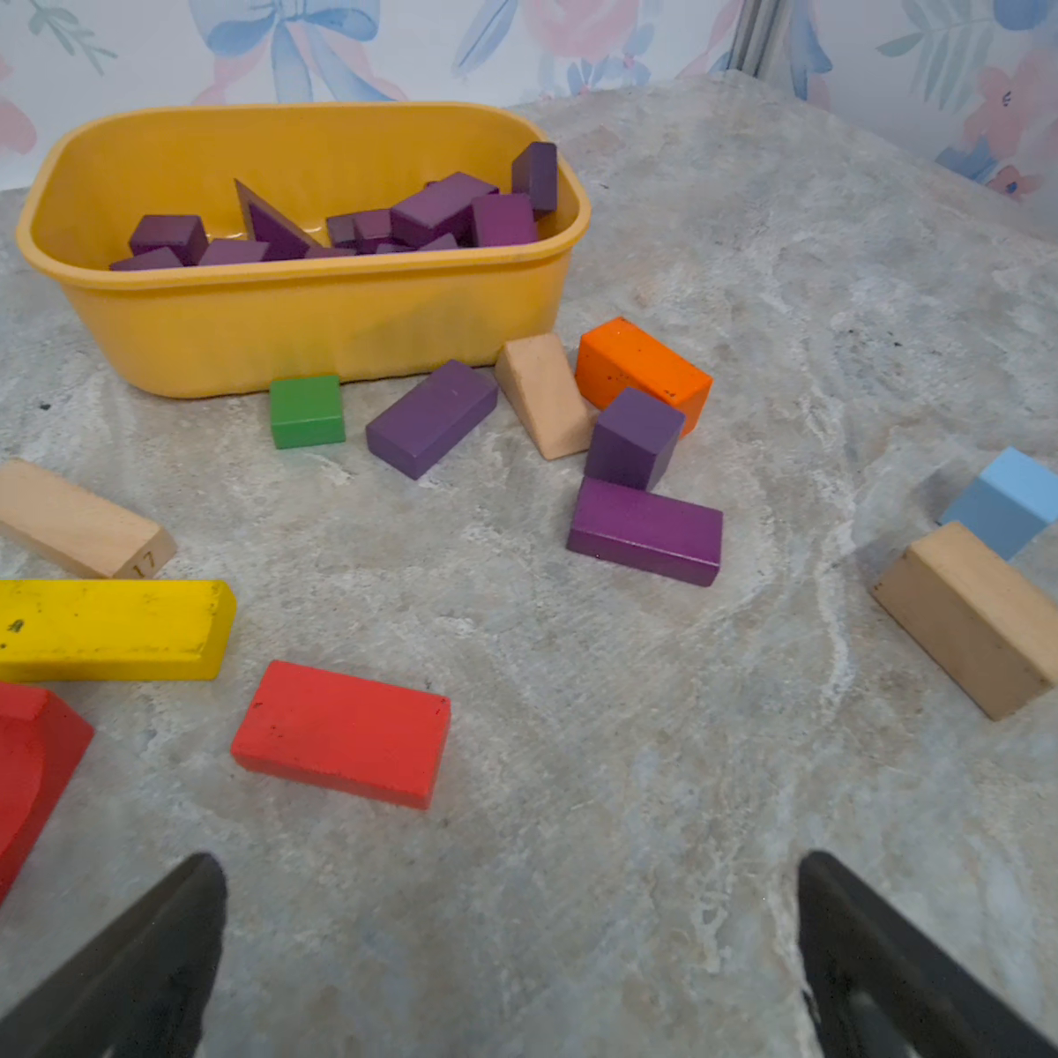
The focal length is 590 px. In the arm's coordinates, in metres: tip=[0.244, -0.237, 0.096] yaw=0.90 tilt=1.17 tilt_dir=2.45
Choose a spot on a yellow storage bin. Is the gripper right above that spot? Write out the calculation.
Yellow storage bin: pixel (199, 332)
Where the gripper would land: (496, 954)
Error right in the image ≈ -0.128 m
Error up in the image ≈ 0.197 m
Image right, in the arm's axes = (cos(yaw), sin(yaw)) = (cos(0.90), sin(0.90)) = (0.622, 0.783)
Image up, in the arm's axes = (-sin(yaw), cos(yaw)) = (-0.783, 0.622)
Move = error right × image right + error up × image up = -0.128 × (0.622, 0.783) + 0.197 × (-0.783, 0.622) = (-0.234, 0.022) m
Target = tip + move = (0.244, -0.237) + (-0.234, 0.022) = (0.010, -0.215) m
Length of the move = √((-0.234)² + 0.022²) = 0.235 m
Lined up (within 0.02 m)? 0.235 ≥ 0.02, so no
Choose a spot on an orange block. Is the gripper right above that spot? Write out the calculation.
Orange block: pixel (622, 358)
Where the gripper would land: (496, 954)
Error right in the image ≈ 0.054 m
Error up in the image ≈ 0.214 m
Image right, in the arm's axes = (cos(yaw), sin(yaw)) = (cos(0.90), sin(0.90)) = (0.622, 0.783)
Image up, in the arm's axes = (-sin(yaw), cos(yaw)) = (-0.783, 0.622)
Move = error right × image right + error up × image up = 0.054 × (0.622, 0.783) + 0.214 × (-0.783, 0.622) = (-0.134, 0.175) m
Target = tip + move = (0.244, -0.237) + (-0.134, 0.175) = (0.110, -0.062) m
Length of the move = √((-0.134)² + 0.175²) = 0.220 m
Lined up (within 0.02 m)? 0.220 ≥ 0.02, so no
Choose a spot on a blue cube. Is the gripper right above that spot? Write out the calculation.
Blue cube: pixel (1010, 504)
Where the gripper would land: (496, 954)
Error right in the image ≈ 0.205 m
Error up in the image ≈ 0.141 m
Image right, in the arm's axes = (cos(yaw), sin(yaw)) = (cos(0.90), sin(0.90)) = (0.622, 0.783)
Image up, in the arm's axes = (-sin(yaw), cos(yaw)) = (-0.783, 0.622)
Move = error right × image right + error up × image up = 0.205 × (0.622, 0.783) + 0.141 × (-0.783, 0.622) = (0.017, 0.248) m
Target = tip + move = (0.244, -0.237) + (0.017, 0.248) = (0.261, 0.011) m
Length of the move = √(0.017² + 0.248²) = 0.249 m
Lined up (within 0.02 m)? 0.249 ≥ 0.02, so no
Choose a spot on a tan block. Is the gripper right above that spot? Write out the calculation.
Tan block: pixel (993, 629)
Where the gripper would land: (496, 954)
Error right in the image ≈ 0.166 m
Error up in the image ≈ 0.084 m
Image right, in the arm's axes = (cos(yaw), sin(yaw)) = (cos(0.90), sin(0.90)) = (0.622, 0.783)
Image up, in the arm's axes = (-sin(yaw), cos(yaw)) = (-0.783, 0.622)
Move = error right × image right + error up × image up = 0.166 × (0.622, 0.783) + 0.084 × (-0.783, 0.622) = (0.037, 0.182) m
Target = tip + move = (0.244, -0.237) + (0.037, 0.182) = (0.281, -0.055) m
Length of the move = √(0.037² + 0.182²) = 0.186 m
Lined up (within 0.02 m)? 0.186 ≥ 0.02, so no
